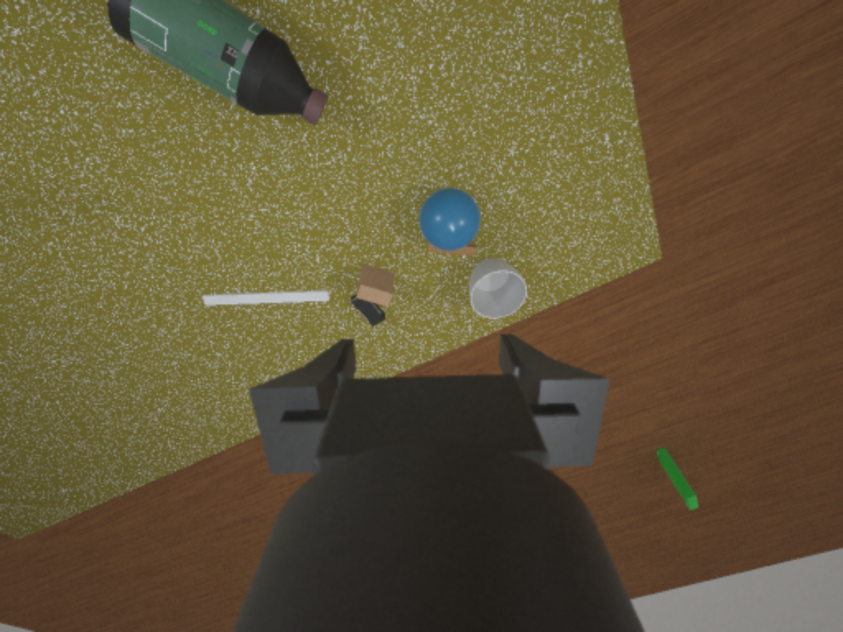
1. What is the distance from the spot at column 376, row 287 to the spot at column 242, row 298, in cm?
19.3cm.
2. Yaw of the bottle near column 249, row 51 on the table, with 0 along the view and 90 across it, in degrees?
53°.
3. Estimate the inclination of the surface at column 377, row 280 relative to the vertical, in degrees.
1°.
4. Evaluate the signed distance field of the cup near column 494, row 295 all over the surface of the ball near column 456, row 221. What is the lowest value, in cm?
4.4cm.
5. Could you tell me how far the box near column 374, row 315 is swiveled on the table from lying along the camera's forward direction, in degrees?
27°.
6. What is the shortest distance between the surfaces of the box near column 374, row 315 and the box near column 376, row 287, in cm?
1.8cm.
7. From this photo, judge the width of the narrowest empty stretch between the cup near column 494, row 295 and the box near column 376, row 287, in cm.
9.6cm.
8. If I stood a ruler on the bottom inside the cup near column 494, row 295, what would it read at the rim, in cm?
4.9cm.
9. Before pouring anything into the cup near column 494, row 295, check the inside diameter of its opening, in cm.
6.8cm.
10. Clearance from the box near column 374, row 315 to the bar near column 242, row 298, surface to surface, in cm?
3.0cm.
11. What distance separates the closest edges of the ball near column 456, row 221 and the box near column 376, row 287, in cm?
7.4cm.
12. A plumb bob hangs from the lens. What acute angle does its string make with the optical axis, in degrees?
36°.
